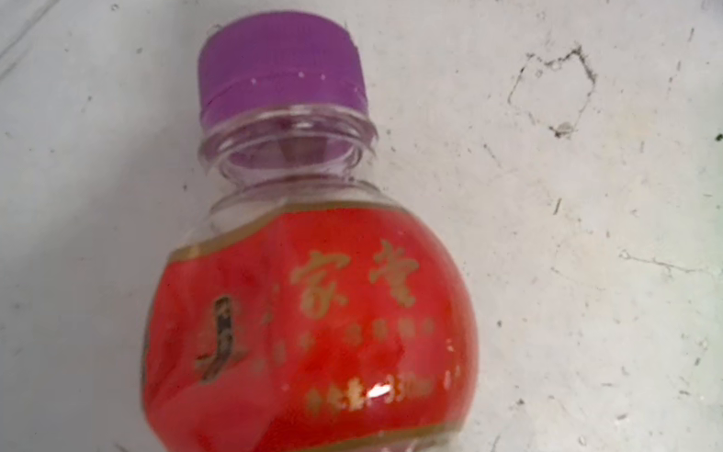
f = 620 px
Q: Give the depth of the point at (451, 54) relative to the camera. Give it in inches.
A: 6.0 in.
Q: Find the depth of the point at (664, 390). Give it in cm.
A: It's about 15.4 cm away.
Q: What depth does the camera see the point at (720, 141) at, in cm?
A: It's about 16.4 cm away.
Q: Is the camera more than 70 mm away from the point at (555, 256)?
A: yes
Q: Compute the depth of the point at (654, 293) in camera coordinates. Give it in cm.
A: I'd say 15.6 cm.
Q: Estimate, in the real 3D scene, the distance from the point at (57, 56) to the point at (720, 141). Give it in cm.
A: Around 16.5 cm.
